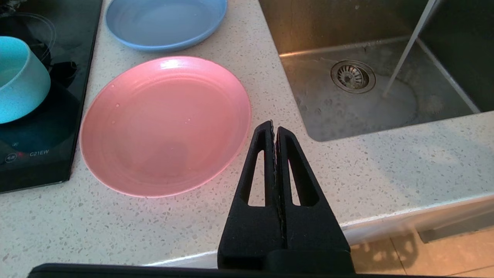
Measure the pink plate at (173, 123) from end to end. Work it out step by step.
Actual size ≈ 19.8 cm
Edge pixels: (82, 154), (248, 99)
Apparent size = √((248 - 82)² + (154 - 99)²) = 175 px
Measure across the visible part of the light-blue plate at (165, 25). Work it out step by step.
Actual size ≈ 17.3 cm
Edge pixels: (107, 25), (219, 25)
Apparent size = 219 - 107 = 112 px
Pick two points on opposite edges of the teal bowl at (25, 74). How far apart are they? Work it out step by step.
Actual size ≈ 8.8 cm
Edge pixels: (25, 43), (25, 114)
Apparent size = 114 - 43 = 71 px
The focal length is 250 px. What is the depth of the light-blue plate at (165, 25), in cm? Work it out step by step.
Distance = focal length · actual size / apparent size = 250 · 17.3 / 112 = 38.6 cm
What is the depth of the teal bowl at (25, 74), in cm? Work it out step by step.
Distance = focal length · actual size / apparent size = 250 · 8.8 / 71 = 31.0 cm
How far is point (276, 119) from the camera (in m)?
0.33
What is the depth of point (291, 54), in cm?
71.2
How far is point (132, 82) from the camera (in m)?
0.34
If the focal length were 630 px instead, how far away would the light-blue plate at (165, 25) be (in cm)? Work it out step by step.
Distance = focal length · actual size / apparent size = 630 · 17.3 / 112 = 97.3 cm
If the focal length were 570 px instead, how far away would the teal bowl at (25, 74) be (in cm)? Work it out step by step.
Distance = focal length · actual size / apparent size = 570 · 8.8 / 71 = 70.6 cm
